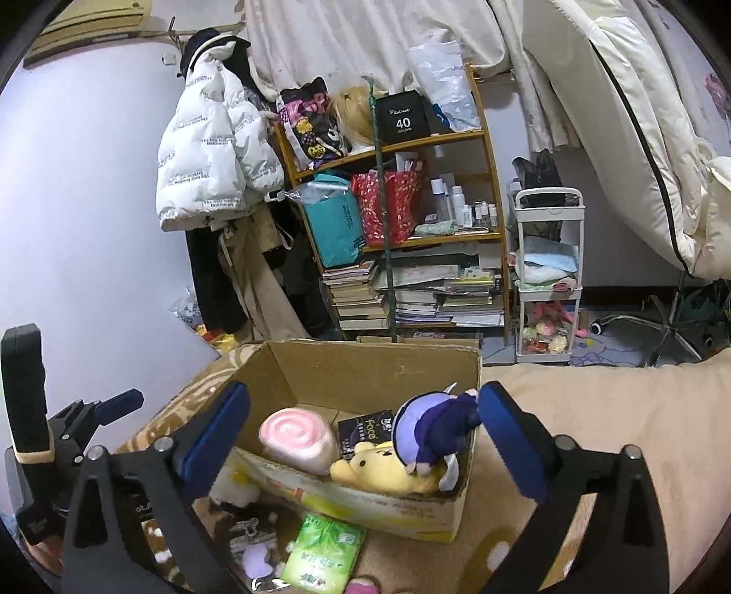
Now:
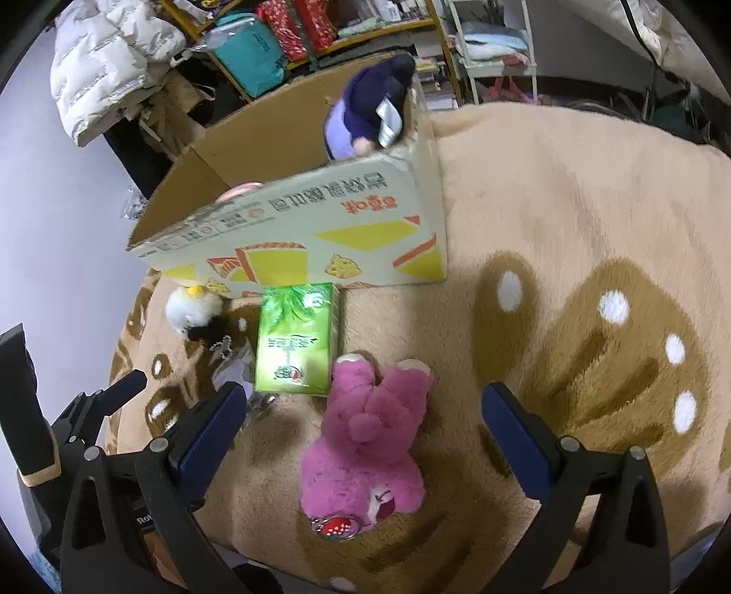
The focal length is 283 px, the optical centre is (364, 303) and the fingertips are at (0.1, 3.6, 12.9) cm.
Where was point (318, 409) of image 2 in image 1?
out of view
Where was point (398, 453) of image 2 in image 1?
out of view
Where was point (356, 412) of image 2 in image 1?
out of view
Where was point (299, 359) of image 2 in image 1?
[324, 574]
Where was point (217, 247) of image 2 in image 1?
[283, 479]
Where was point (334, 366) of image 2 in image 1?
[348, 584]
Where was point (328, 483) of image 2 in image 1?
out of view
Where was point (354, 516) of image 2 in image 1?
out of view
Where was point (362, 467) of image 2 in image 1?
out of view
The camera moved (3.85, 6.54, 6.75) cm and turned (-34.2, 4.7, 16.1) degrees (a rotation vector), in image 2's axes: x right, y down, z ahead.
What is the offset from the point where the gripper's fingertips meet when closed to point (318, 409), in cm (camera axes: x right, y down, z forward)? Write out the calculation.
Same point in image 1: out of view, so can't triangulate
Depth ≈ 18.7 cm
Right of the camera ≈ -3.2 cm
Down from the camera ≈ 7.5 cm
Offset = (right, down, depth) − fingertips = (-3.2, 7.5, 18.7) − (0.1, 3.6, 12.9) = (-3.3, 3.9, 5.8) cm
Between the fingers? no
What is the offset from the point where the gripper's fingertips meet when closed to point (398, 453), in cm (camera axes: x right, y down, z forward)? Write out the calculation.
Same point in image 1: out of view, so can't triangulate
Depth ≈ 13.3 cm
Right of the camera ≈ 1.8 cm
Down from the camera ≈ 7.9 cm
Offset = (right, down, depth) − fingertips = (1.8, 7.9, 13.3) − (0.1, 3.6, 12.9) = (1.7, 4.3, 0.4) cm
Between the fingers? no
